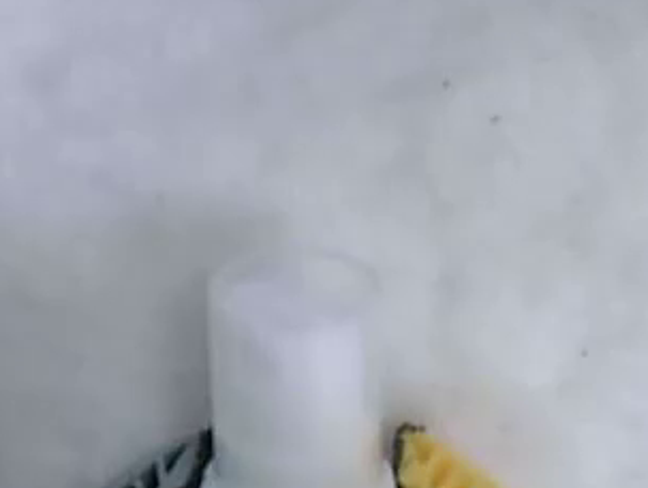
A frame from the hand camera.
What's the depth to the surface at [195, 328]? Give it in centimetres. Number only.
12
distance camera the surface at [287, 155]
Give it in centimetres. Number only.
11
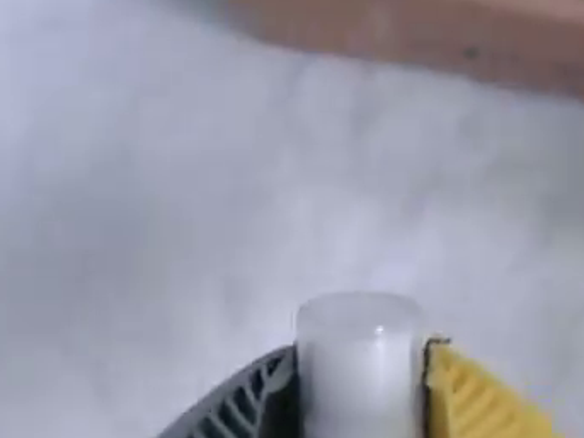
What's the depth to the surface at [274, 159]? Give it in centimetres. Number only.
18
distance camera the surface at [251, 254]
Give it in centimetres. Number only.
18
